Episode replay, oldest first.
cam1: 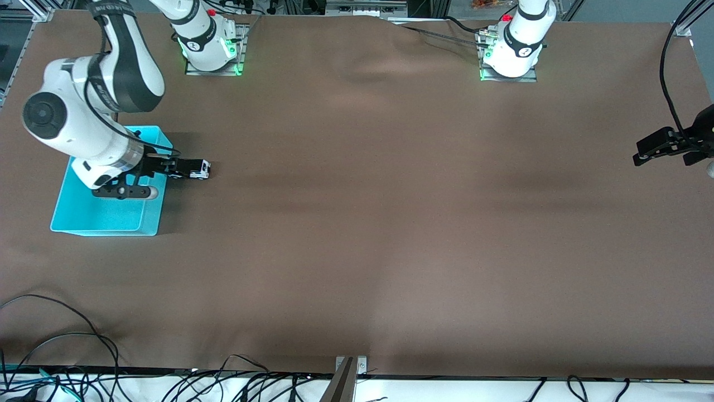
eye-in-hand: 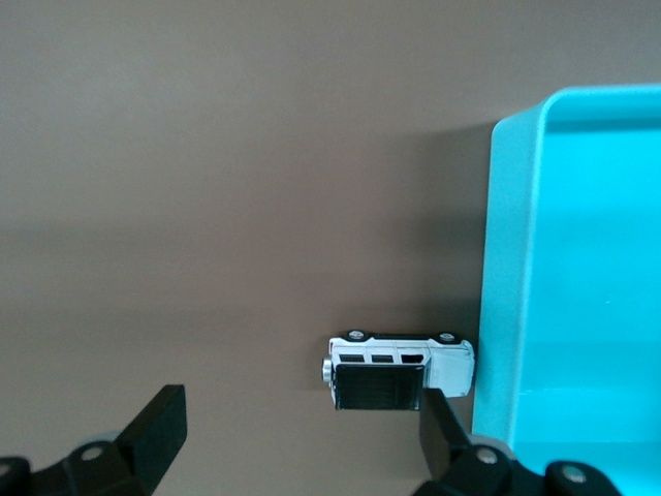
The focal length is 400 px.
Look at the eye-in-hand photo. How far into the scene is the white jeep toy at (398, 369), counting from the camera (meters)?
0.317
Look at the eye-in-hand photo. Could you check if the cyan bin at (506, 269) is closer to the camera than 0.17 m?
No.
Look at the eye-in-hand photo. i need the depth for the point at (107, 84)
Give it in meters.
0.311
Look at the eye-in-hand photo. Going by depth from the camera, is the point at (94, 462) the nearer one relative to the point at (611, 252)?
Yes.
